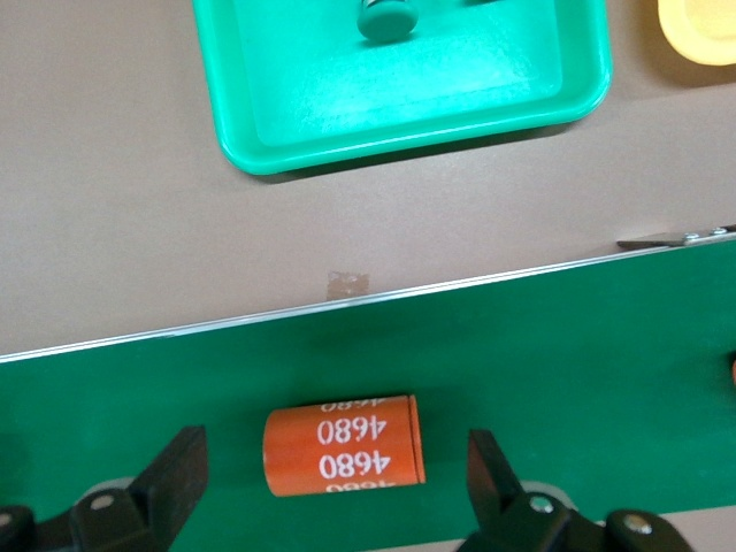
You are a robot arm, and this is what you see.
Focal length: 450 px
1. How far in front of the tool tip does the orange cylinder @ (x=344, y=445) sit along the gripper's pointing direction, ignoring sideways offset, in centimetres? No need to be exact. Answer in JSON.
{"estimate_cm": 5}
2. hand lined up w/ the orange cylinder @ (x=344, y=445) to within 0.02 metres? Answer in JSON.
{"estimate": false}
